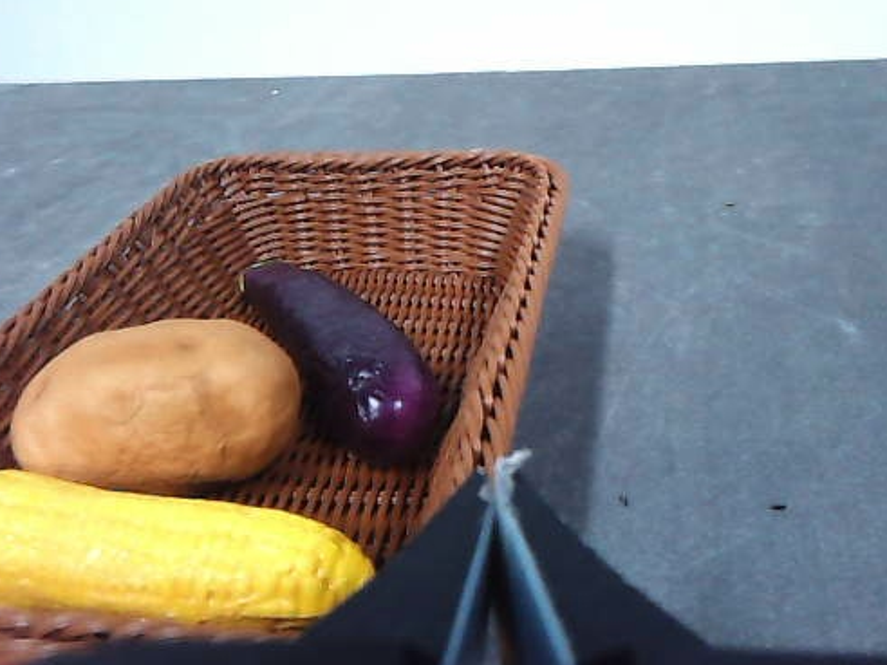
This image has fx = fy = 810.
How wide is the dark purple eggplant, for grasping purposes? Use inches. Leave out the unit. 1.5
Judging from the image, how far is the yellow corn cob at (140, 552) from the basket at (510, 286)? Use inches. Leave out the unit. 5.9
Q: distance between the tan potato at (158, 407) and the dark purple eggplant at (349, 360)? Use inches. Leave out the unit. 2.4
